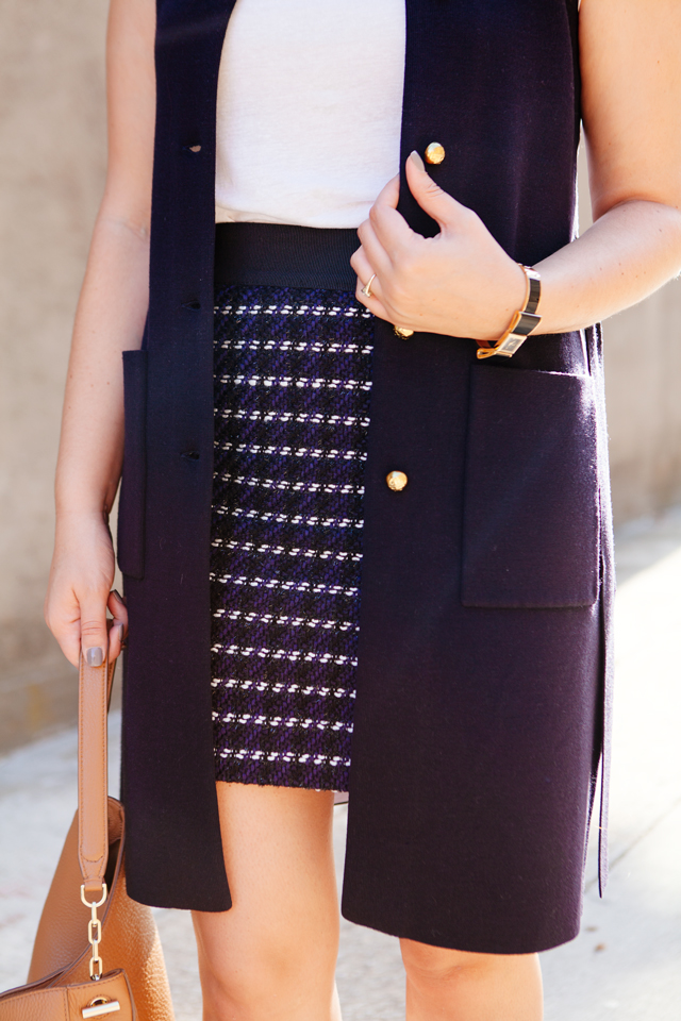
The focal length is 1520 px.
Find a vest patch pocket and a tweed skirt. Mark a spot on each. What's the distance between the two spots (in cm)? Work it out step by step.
Vest patch pocket: at (531, 490), depth ≈ 109.5 cm
Tweed skirt: at (287, 531), depth ≈ 115.0 cm
Difference across the image ≈ 17.9 cm
Depth difference = 115.0 - 109.5 = 5.5 cm
Distance = √(difference across the image² + depth difference²) = √(17.9² + 5.5²) = 18.7 cm
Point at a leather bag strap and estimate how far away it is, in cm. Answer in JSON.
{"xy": [93, 774], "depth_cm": 120.3}
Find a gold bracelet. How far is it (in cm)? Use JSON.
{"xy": [518, 320], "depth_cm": 106.4}
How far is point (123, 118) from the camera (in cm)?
127.0
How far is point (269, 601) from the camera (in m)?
1.159
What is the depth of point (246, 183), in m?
1.160
